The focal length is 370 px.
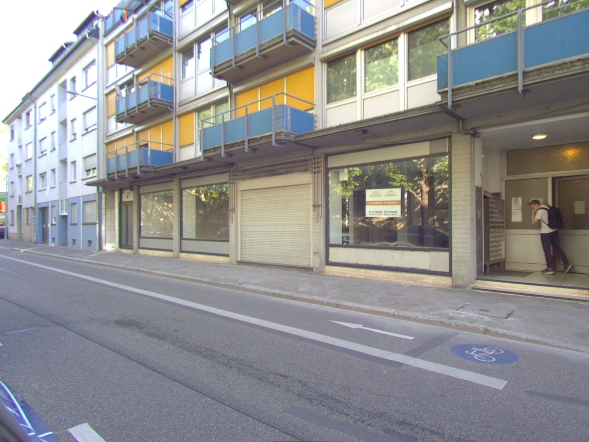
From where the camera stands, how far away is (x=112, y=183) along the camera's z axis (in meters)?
19.2

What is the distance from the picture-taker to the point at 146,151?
15207mm

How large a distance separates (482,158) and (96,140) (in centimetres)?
2167

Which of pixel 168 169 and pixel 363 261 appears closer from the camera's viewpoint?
pixel 363 261

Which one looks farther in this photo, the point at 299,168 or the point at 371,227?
the point at 371,227

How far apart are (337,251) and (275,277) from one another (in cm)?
183

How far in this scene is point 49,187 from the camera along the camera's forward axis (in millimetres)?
29340

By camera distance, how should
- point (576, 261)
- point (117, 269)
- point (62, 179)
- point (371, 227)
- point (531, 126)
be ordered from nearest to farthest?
point (531, 126), point (576, 261), point (117, 269), point (371, 227), point (62, 179)

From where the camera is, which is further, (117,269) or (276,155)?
(117,269)

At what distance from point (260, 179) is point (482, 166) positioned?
6.82m

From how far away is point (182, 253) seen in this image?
15713 millimetres

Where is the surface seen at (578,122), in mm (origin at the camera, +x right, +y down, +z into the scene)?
(5597, -1892, 7036)

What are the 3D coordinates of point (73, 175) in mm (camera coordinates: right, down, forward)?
(-15268, -3025, 25891)

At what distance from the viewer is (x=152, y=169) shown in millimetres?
15391

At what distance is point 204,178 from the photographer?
14.6 m

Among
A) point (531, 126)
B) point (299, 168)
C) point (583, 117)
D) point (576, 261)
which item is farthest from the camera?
point (299, 168)

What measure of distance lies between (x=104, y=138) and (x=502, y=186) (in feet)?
67.7

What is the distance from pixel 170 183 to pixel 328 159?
8.95m

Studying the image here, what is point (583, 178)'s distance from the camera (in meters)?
8.37

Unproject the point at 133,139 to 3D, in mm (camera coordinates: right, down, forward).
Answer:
(-8209, -4078, 19054)

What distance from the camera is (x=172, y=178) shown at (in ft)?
53.0

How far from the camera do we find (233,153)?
1133 centimetres

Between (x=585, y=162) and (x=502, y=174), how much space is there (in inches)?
68.1
